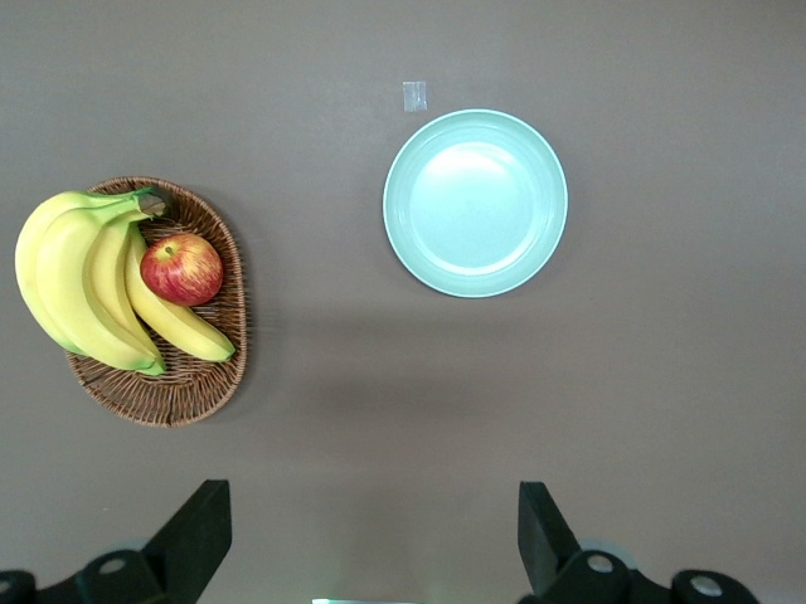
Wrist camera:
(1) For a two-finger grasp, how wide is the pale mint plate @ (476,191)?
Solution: 19.7 centimetres
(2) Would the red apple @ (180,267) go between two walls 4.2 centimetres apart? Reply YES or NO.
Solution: NO
